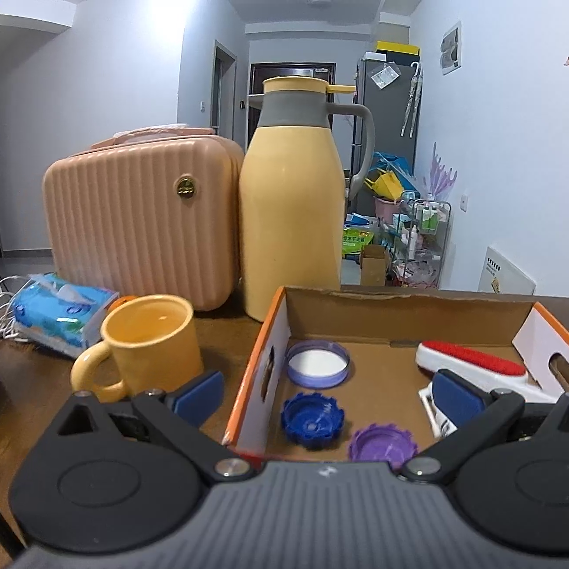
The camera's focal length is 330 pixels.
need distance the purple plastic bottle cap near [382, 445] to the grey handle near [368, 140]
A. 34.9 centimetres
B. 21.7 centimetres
A
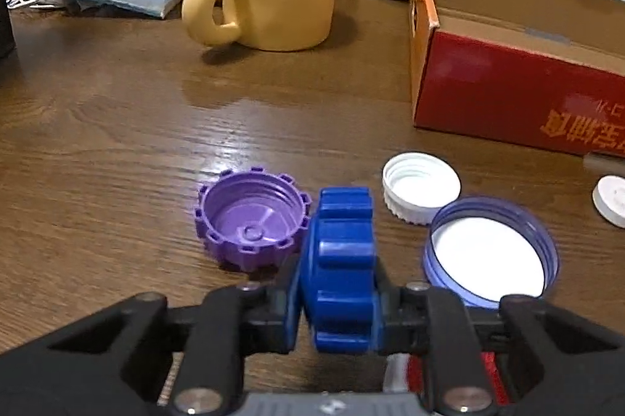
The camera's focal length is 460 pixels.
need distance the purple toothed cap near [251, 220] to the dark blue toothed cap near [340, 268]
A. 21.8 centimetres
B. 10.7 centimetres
B
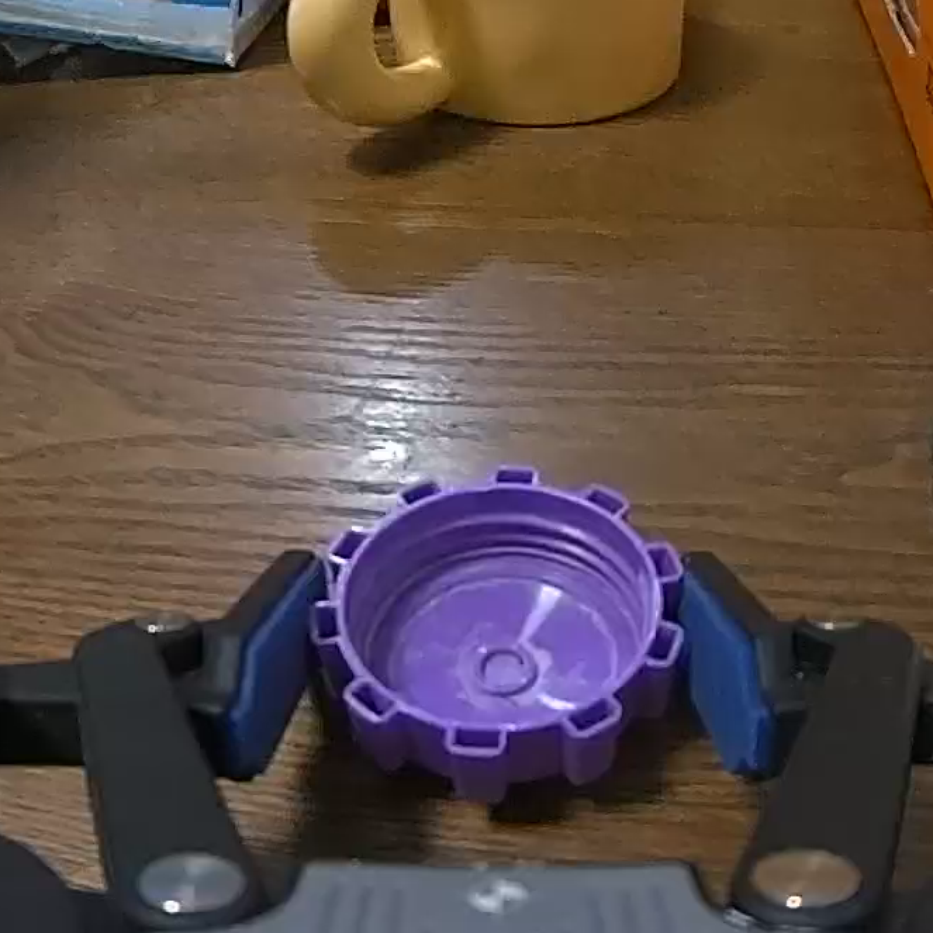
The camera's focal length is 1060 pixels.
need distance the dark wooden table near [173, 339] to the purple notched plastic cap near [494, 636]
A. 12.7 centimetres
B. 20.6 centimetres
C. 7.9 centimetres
A
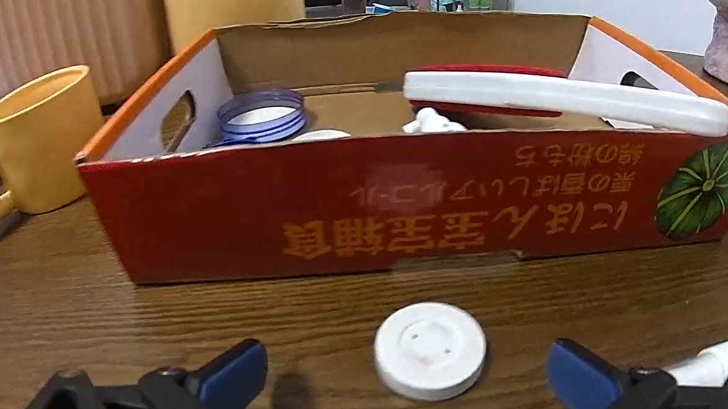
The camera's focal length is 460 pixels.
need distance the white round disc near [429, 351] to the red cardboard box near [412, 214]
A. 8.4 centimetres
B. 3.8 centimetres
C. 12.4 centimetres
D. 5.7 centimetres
D
